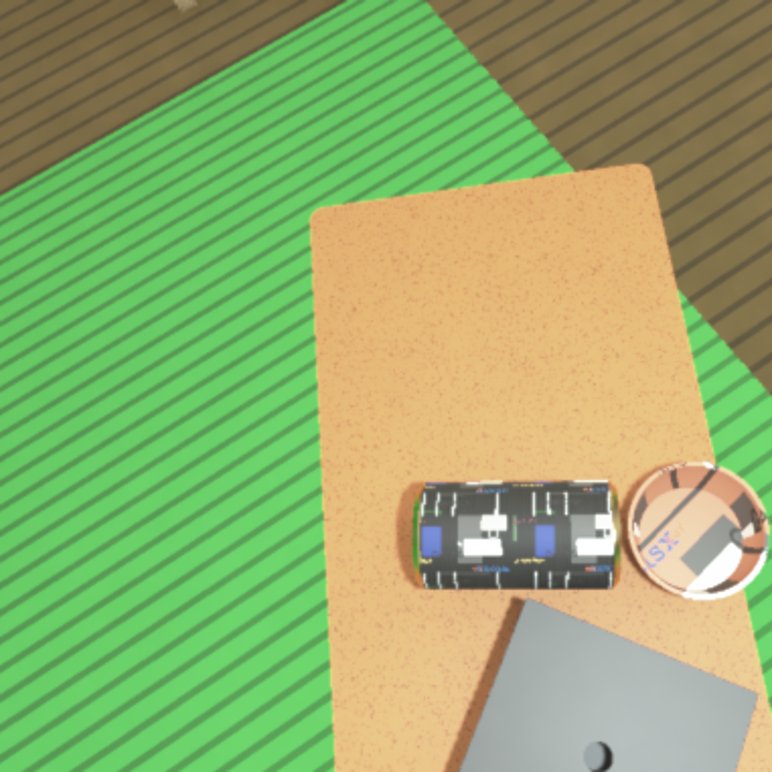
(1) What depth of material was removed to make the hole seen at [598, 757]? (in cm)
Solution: 2.6
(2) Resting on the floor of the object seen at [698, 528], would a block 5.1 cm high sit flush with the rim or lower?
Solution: No.
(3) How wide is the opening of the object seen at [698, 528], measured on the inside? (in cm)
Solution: 7.9
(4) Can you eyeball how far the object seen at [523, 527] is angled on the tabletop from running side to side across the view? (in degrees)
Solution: 3
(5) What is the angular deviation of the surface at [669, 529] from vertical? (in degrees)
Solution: 90
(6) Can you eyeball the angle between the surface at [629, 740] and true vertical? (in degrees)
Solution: 90
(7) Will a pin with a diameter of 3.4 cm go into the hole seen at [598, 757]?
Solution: No.
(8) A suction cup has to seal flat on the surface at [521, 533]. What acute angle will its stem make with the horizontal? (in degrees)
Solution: 80
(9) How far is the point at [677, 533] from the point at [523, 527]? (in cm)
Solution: 11.7
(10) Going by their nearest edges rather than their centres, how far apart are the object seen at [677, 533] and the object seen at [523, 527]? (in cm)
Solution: 0.7
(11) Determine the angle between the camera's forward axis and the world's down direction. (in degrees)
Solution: 23
